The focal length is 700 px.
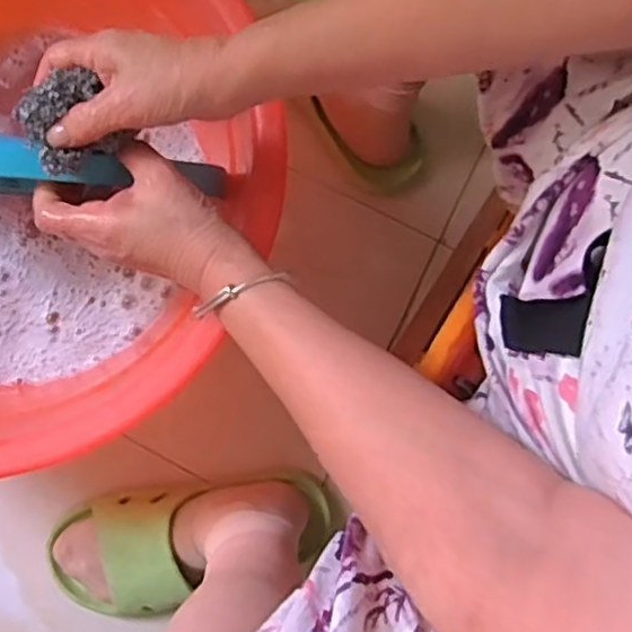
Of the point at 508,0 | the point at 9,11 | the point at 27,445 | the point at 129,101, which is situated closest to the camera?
the point at 508,0

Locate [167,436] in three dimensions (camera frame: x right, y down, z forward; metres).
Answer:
(-0.143, 0.111, 0.663)

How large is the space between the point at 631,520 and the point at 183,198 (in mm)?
258

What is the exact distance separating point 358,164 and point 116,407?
34.6 cm

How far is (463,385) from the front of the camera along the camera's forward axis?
52.1cm

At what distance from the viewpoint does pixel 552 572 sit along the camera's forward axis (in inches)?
11.30

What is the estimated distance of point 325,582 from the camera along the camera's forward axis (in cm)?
34.0

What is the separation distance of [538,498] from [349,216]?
412 millimetres

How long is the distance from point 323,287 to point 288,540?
0.242 m

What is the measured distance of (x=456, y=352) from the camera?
0.523 m

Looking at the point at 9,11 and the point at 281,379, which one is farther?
the point at 9,11

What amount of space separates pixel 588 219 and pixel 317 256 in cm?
34.7

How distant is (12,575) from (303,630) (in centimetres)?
43.3

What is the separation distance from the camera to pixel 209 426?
2.225ft

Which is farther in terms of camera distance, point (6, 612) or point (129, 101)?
point (6, 612)

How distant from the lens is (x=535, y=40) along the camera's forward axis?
33.9 cm

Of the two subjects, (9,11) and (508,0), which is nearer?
(508,0)

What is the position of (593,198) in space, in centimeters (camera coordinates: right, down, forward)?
(13.3, -6.1, 36.8)

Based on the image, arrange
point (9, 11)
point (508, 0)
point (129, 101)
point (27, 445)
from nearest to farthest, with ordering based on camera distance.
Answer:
point (508, 0) → point (129, 101) → point (27, 445) → point (9, 11)

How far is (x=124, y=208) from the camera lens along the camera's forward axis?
39.5 cm

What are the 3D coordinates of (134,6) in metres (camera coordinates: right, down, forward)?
(-0.159, -0.273, 0.570)

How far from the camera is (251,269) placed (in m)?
0.388

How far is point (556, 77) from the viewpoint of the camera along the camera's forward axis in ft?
1.339
